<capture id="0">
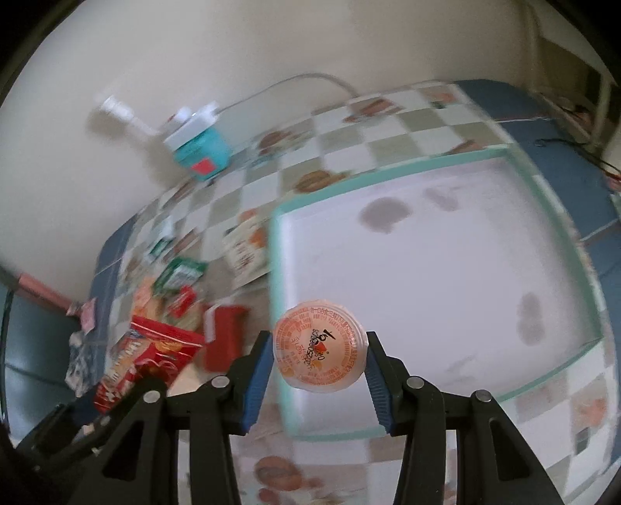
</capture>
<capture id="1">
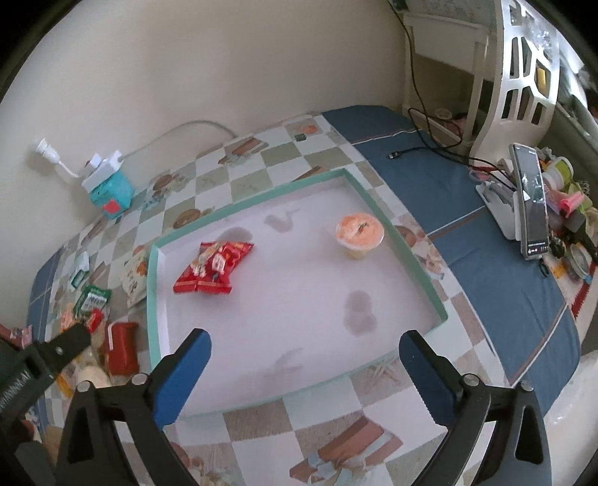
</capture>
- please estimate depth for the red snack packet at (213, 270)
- 0.224 m.
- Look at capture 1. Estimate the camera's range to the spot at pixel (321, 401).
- 0.185 m.
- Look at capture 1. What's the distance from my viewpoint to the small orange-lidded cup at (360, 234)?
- 0.222 m.
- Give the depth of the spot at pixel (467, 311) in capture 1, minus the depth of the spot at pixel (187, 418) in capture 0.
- 0.141 m.
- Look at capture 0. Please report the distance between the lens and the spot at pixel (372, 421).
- 0.166 m.
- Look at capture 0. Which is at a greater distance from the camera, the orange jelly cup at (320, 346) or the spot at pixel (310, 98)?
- The spot at pixel (310, 98).
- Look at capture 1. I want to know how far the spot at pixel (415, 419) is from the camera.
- 0.159 m.
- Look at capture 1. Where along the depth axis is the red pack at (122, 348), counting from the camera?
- 0.206 m.
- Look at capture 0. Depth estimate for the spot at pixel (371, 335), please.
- 0.112 m.
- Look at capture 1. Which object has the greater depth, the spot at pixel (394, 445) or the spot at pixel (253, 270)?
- The spot at pixel (253, 270).
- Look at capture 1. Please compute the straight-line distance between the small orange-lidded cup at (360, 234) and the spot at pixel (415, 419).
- 0.191 m.
